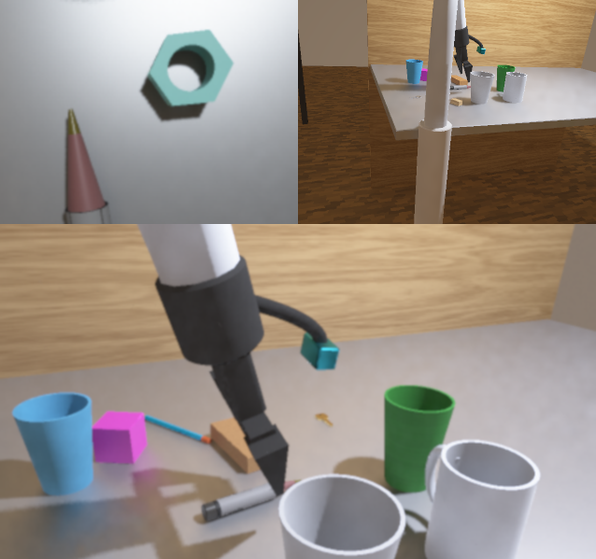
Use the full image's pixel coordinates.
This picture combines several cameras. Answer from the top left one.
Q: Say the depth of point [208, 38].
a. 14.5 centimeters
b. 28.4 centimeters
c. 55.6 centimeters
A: a. 14.5 centimeters
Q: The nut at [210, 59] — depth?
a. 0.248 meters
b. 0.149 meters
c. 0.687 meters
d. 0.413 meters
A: b. 0.149 meters
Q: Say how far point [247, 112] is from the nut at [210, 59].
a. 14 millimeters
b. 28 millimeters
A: b. 28 millimeters
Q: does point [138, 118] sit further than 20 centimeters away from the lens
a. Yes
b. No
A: b. No
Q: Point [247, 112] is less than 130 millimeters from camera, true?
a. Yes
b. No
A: b. No
